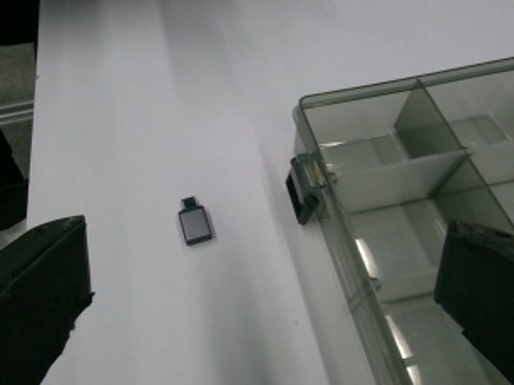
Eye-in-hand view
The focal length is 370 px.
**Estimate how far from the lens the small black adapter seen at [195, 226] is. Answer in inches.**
7.6 inches

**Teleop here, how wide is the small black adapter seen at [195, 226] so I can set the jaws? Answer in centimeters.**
1.6 centimeters

